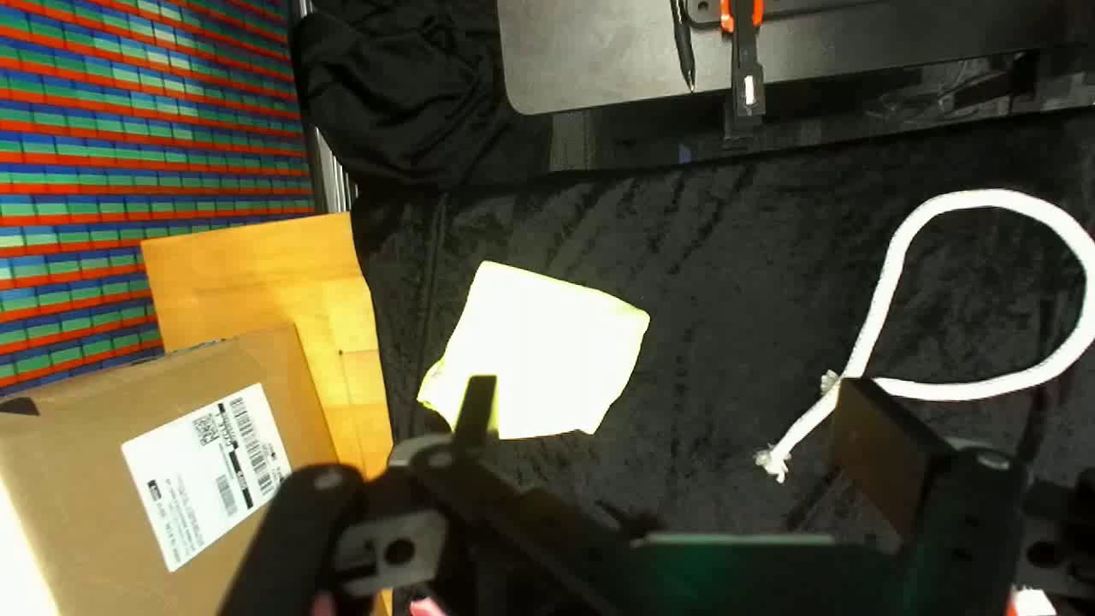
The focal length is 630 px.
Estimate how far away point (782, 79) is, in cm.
46.6
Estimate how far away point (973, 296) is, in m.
0.522
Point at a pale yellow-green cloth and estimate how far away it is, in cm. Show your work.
Position in the image: (545, 334)
Opposite edges: (453, 333), (621, 391)
Span in the image = √((621 - 453)² + (391 - 333)²) = 178 px
Physical span ≈ 17.0 cm
Distance = focal length · physical span / span in the image = 630 · 17.0 / 178 = 60.2 cm
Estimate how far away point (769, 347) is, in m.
0.566
